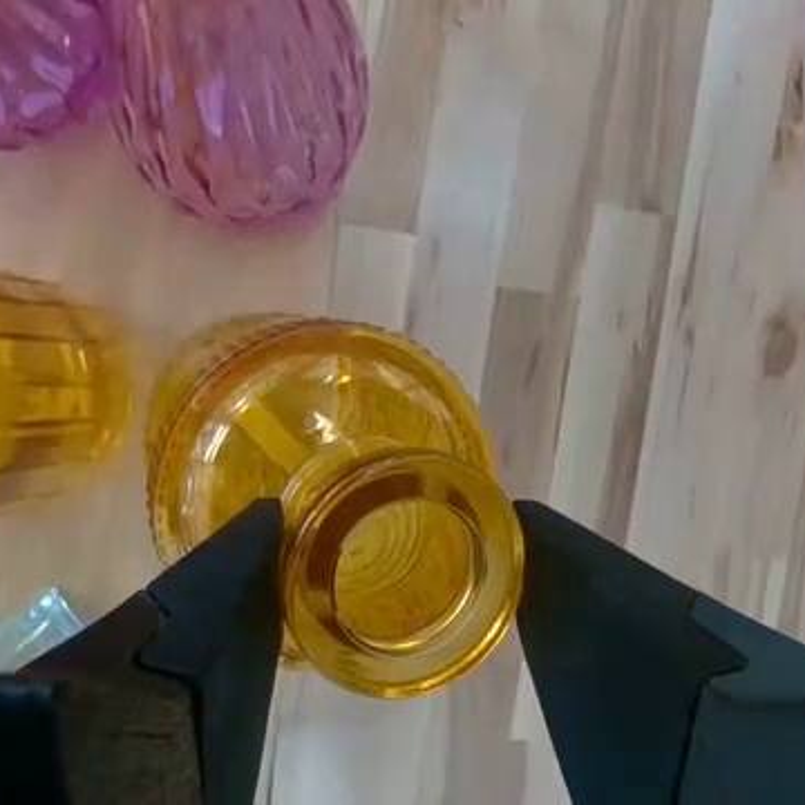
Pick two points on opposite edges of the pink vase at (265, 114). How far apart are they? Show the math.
Actual size: about 6.2 cm
Endpoints: (117, 114), (365, 114)
Apparent size = 365 - 117 = 248 px
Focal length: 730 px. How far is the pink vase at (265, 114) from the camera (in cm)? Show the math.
Depth = focal length * actual size / apparent size = 730 * 6.2 / 248 = 18.2 cm
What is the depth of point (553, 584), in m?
0.086
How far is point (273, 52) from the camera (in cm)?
16.9
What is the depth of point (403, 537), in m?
0.096
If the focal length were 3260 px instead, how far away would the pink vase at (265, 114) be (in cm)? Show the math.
Depth = focal length * actual size / apparent size = 3260 * 6.2 / 248 = 81.5 cm
